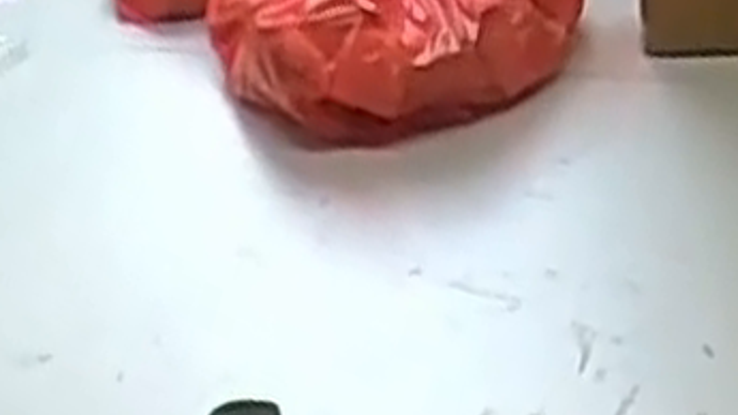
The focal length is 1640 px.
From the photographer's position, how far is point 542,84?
0.920 m

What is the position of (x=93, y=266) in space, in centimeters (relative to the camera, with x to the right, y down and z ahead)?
(-13.6, 2.9, 83.3)

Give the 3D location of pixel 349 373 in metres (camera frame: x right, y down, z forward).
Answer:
(-0.008, 0.074, 0.736)

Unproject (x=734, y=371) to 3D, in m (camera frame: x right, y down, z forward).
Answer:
(0.156, 0.070, 0.689)

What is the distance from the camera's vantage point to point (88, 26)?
1083 millimetres

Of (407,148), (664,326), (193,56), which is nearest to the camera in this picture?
(664,326)

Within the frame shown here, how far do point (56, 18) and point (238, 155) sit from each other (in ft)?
0.823

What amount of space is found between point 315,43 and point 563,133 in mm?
141

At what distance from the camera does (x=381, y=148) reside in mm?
898

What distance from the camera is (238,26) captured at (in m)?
0.964

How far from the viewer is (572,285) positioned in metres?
0.765

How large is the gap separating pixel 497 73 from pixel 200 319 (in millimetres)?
230

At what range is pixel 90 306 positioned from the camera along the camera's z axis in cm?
80.6

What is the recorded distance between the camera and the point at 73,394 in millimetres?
755

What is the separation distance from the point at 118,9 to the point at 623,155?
393mm

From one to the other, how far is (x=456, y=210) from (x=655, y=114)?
12.6 cm

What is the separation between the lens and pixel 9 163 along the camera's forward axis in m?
0.949

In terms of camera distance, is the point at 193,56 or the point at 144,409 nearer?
the point at 144,409

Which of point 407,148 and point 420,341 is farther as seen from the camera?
point 407,148

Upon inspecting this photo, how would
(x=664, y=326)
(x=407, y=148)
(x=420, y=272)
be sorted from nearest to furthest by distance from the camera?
(x=664, y=326) → (x=420, y=272) → (x=407, y=148)

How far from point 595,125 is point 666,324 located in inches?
7.19

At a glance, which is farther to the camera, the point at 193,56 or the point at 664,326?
the point at 193,56

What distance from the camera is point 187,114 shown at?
96.3 centimetres
